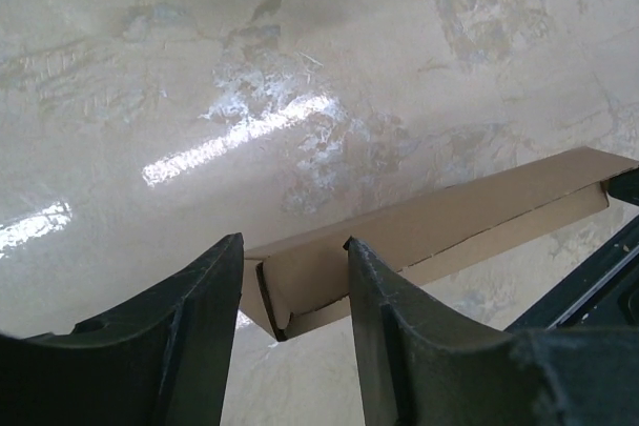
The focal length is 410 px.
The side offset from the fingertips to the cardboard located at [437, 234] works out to 6.3 centimeters right.
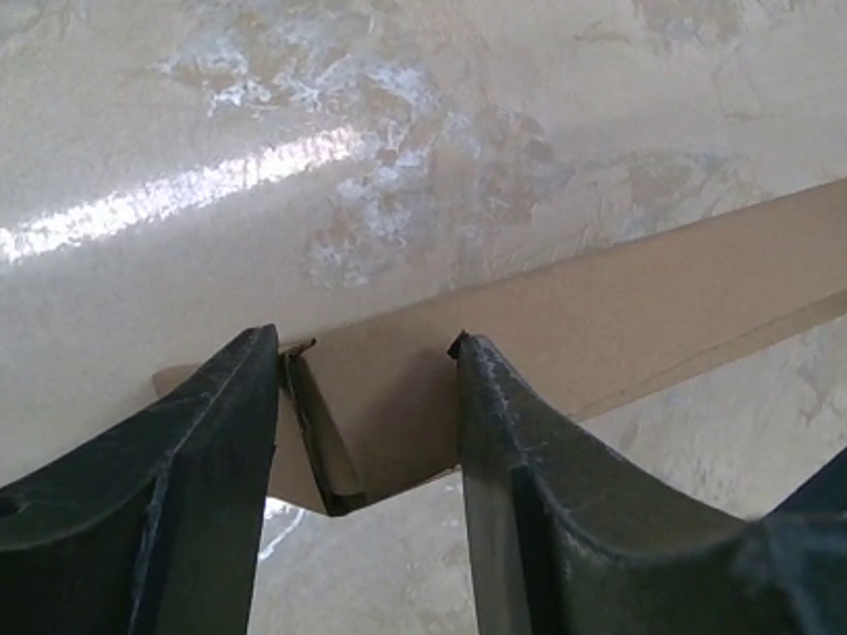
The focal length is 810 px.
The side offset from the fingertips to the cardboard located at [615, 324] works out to 5.4 centimeters right.
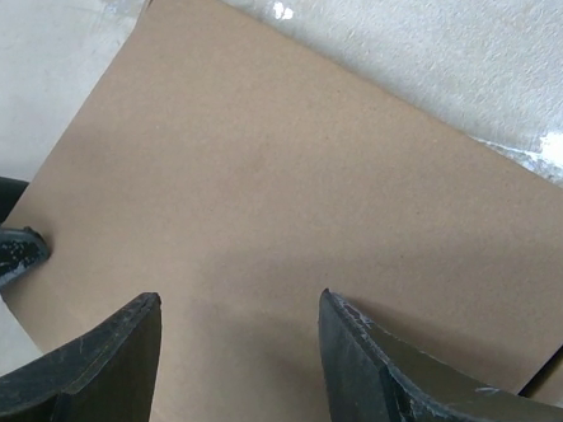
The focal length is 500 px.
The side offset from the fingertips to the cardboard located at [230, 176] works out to 0.3 centimeters left.
